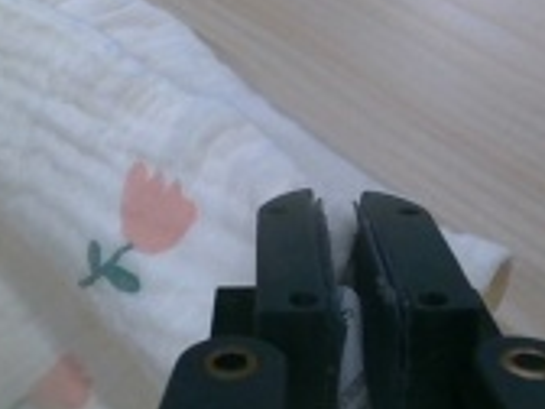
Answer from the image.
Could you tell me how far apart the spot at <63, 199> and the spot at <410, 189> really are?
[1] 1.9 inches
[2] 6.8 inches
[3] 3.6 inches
3
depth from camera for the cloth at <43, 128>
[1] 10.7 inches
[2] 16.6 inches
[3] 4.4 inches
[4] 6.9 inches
4
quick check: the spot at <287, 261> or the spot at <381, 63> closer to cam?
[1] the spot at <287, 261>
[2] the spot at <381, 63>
1
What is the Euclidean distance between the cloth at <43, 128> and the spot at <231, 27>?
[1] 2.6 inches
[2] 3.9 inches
2
